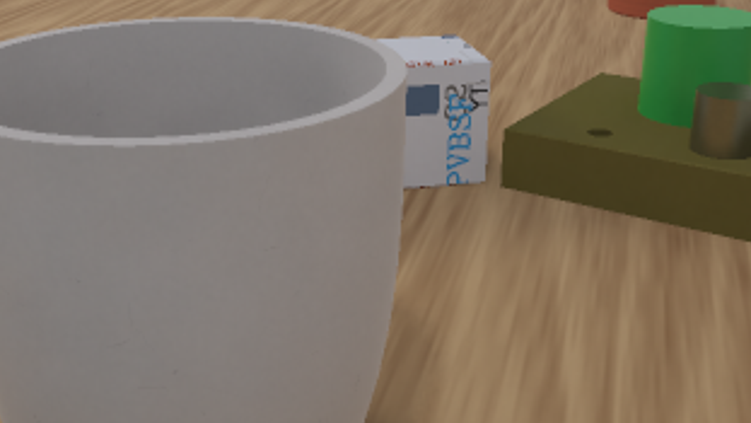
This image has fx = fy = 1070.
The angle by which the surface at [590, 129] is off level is 3 deg.
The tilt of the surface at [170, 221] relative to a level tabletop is 89 deg.
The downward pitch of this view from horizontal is 23 deg.
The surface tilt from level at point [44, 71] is 90 deg.
